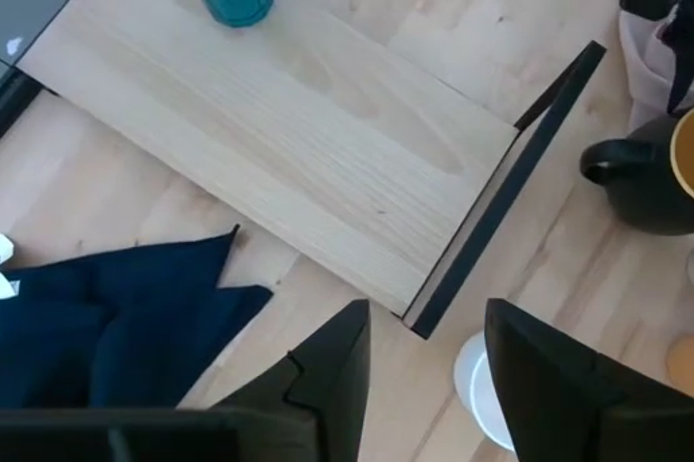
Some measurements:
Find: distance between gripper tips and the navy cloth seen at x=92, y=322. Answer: 37.1 centimeters
